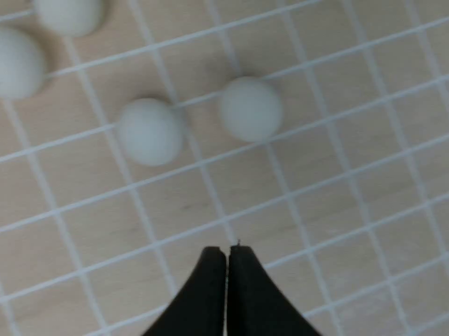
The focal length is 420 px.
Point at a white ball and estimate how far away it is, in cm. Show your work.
Position in the image: (251, 108)
Edges: (251, 77), (251, 142)
Span in pixels = 142 - 77 = 65 px
True span ≈ 3.9 cm
Distance from the camera = focal length * true span / span in pixels = 420 * 3.9 / 65 = 25.2 cm
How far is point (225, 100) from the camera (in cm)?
25.0
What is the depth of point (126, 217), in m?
0.264
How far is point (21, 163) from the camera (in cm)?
25.3
